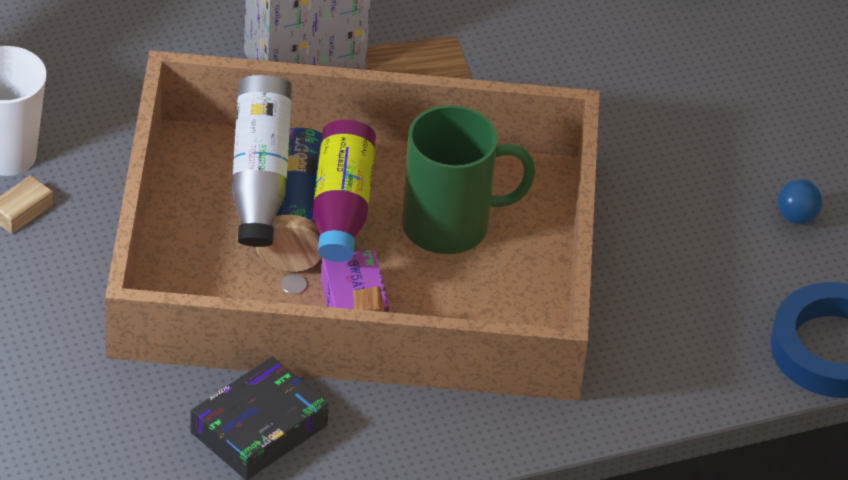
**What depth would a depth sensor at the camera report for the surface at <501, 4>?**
3.24 m

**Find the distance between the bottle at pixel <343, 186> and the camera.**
2.93 m

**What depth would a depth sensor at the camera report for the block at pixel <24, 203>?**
3.00 m

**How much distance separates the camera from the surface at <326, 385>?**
2.90 m

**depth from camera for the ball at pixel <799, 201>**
3.04 m

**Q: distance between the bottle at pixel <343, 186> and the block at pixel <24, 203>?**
0.29 m

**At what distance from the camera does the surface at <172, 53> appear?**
3.06 m

